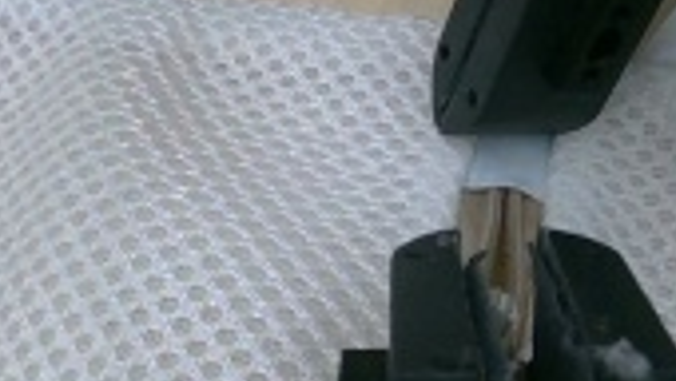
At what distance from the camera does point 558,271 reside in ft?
0.297

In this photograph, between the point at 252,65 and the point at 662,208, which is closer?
the point at 662,208

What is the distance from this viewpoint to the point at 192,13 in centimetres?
16.8

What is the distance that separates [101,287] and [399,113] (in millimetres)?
57

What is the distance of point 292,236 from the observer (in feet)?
0.465

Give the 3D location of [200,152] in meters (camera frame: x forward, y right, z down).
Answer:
(0.152, -0.023, -0.006)

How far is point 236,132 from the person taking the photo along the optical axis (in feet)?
0.507

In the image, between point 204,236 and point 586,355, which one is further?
point 204,236

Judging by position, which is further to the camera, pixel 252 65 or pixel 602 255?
pixel 252 65

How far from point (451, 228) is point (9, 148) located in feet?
0.268

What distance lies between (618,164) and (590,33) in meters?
0.026

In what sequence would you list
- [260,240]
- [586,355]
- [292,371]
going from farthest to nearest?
[260,240], [292,371], [586,355]

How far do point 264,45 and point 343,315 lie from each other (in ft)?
0.199

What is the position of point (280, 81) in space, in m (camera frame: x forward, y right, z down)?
(0.159, -0.010, -0.019)

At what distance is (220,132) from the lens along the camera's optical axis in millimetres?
155

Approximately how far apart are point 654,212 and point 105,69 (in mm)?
100

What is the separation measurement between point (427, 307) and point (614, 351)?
2.1 cm

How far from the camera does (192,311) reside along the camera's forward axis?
136mm

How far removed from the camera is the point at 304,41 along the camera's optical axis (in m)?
0.161

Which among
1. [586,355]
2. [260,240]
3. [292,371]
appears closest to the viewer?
[586,355]

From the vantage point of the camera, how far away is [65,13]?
0.172m

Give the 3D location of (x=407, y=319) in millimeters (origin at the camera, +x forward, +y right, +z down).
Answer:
(86, 7, 13)

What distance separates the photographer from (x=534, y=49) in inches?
4.84
